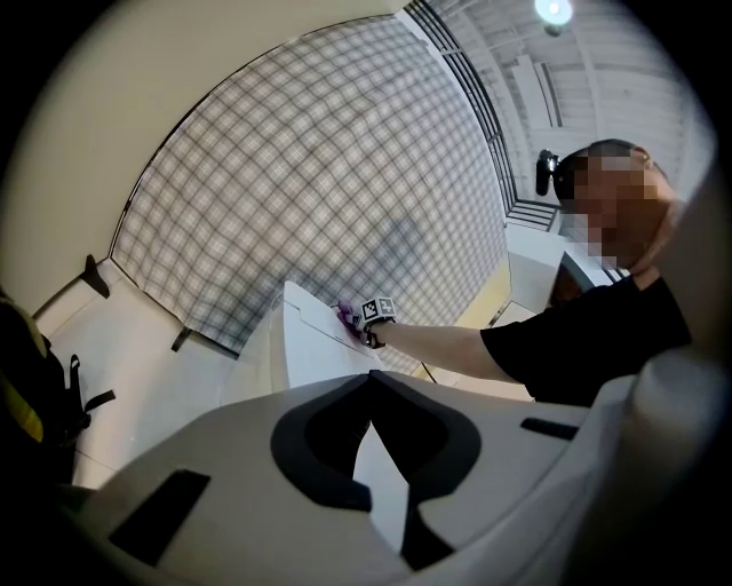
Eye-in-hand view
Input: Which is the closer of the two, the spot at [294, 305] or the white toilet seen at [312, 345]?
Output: The white toilet seen at [312, 345]
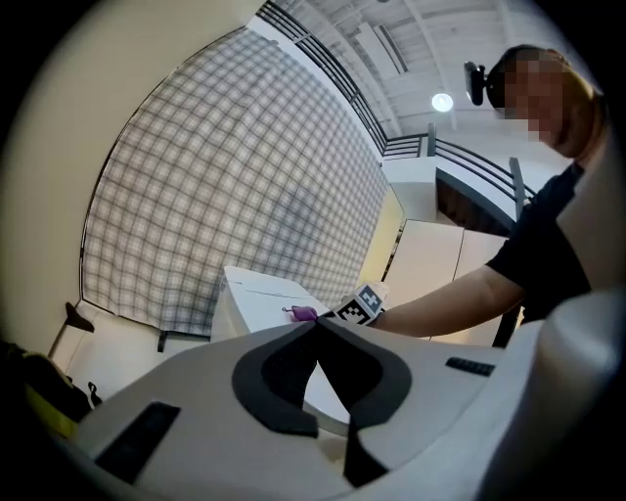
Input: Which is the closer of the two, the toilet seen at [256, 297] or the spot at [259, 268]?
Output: The toilet seen at [256, 297]
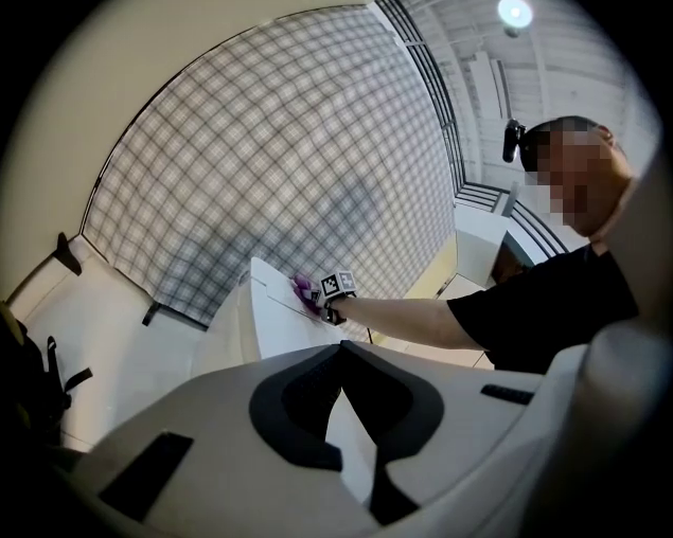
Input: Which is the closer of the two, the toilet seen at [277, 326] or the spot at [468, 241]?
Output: The toilet seen at [277, 326]
